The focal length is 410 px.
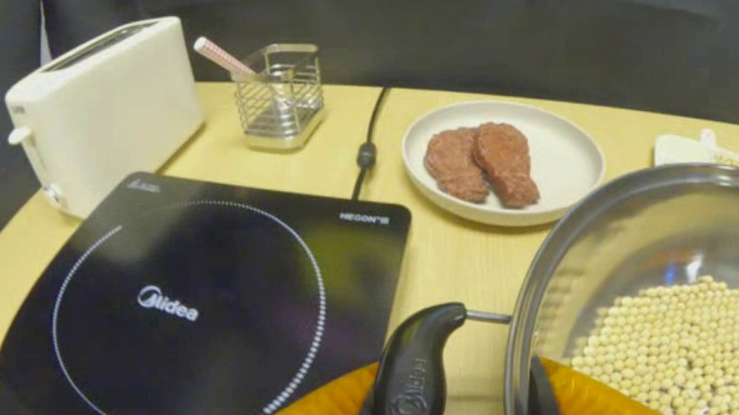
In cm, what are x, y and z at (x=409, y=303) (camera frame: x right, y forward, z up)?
(2.7, 29.3, -8.2)

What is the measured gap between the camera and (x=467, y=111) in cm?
46.9

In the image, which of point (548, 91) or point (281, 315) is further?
point (548, 91)

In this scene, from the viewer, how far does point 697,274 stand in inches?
7.47

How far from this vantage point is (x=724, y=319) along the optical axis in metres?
0.163

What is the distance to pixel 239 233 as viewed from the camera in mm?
282

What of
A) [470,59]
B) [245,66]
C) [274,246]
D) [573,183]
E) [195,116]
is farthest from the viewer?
[470,59]

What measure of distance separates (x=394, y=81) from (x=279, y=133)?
25.5 cm

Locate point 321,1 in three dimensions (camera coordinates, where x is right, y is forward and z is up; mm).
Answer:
(-92, 544, 353)

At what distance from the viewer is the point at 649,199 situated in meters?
0.179

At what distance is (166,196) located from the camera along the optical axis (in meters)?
0.324

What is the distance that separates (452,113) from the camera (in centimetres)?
46.6

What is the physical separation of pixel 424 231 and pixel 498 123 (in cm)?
21.5

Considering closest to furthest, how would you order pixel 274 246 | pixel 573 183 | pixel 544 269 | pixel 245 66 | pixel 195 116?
pixel 544 269 < pixel 274 246 < pixel 573 183 < pixel 245 66 < pixel 195 116

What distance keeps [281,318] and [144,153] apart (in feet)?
1.055

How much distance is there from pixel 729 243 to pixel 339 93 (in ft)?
1.842

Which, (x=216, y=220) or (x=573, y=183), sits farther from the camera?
(x=573, y=183)

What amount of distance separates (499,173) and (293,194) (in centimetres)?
19.4

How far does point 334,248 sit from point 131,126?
30.5cm

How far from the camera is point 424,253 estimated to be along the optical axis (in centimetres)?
33.3

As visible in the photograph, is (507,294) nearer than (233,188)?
Yes

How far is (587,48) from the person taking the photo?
1.640 feet

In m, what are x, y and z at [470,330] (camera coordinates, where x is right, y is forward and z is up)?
(0.067, 0.267, -0.101)
